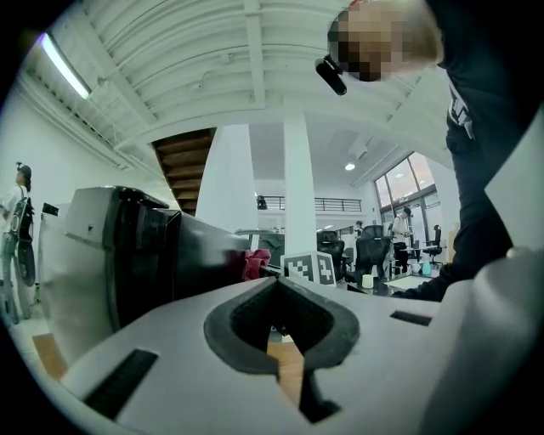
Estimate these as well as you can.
> As seen in the photo, which lies farther from the camera: the point at (180, 119) or the point at (295, 250)? Return JSON.
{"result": "point at (180, 119)"}
> How far does the camera sit from the point at (310, 217)? Answer in centimetres. Return JSON.
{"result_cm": 93.7}
> between the point at (249, 236) and the point at (366, 278) which is further from camera
Return JSON.
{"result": "point at (249, 236)"}
> How much distance lies between the point at (249, 236) and the point at (310, 217), point to point? Answer in centimetres. Return JSON.
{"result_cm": 75.8}
